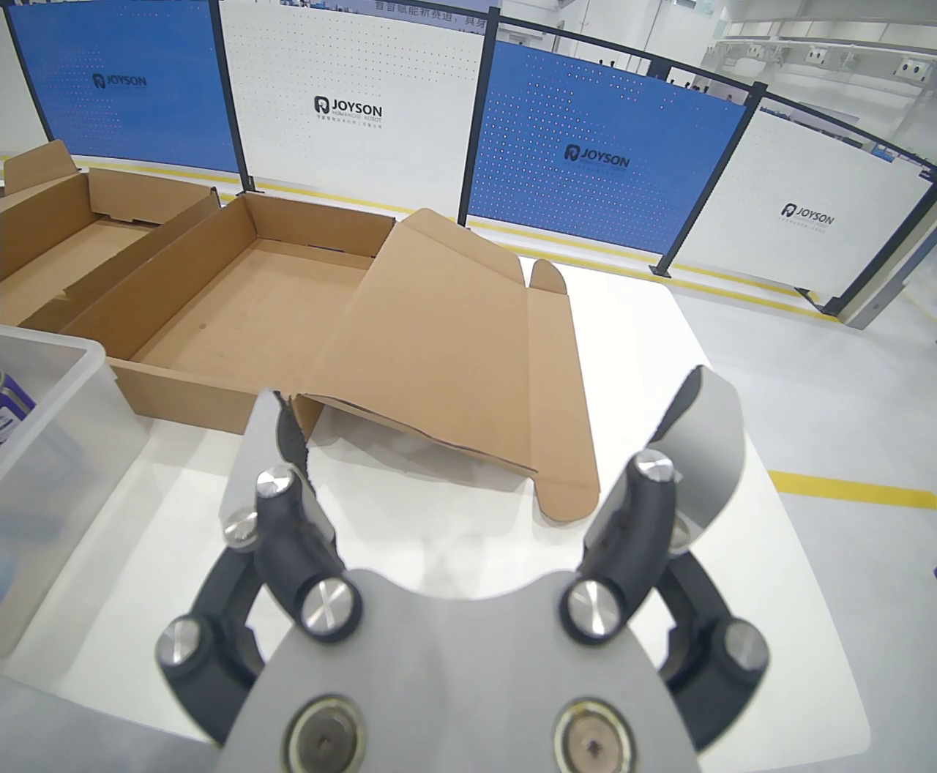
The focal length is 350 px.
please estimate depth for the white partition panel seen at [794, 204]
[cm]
roughly 208.0 cm
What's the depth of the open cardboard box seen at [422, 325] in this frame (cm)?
roughly 35.5 cm
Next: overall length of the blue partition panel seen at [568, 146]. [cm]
roughly 141.6 cm
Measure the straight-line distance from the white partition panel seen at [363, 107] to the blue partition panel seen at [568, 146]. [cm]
roughly 123.3 cm
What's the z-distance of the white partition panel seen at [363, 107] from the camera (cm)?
roughly 199.3 cm
